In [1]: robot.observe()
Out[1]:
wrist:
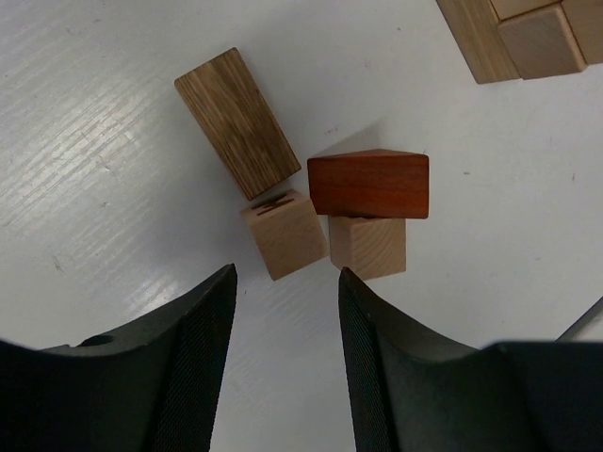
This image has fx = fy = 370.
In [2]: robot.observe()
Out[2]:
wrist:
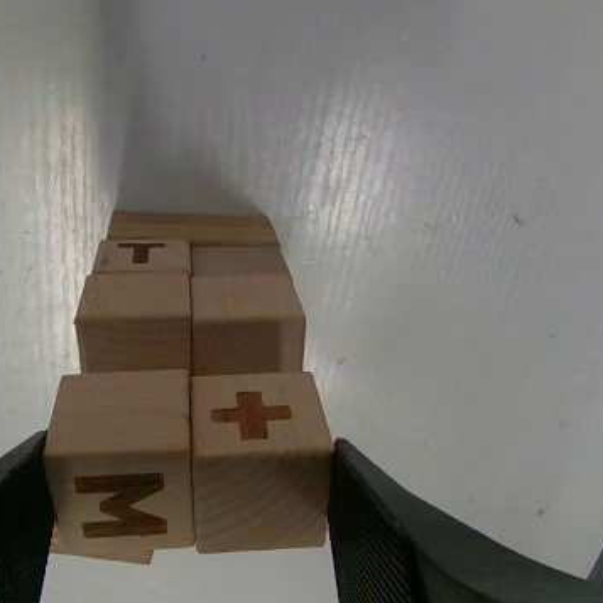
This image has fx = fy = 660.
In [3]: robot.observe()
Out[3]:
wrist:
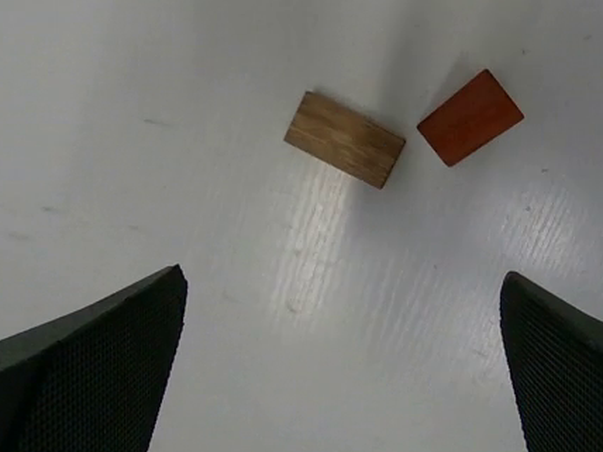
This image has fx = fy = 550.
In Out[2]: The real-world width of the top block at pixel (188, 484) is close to 29mm.
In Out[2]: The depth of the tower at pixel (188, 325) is 170mm.
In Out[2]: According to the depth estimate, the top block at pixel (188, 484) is 136mm from the camera.
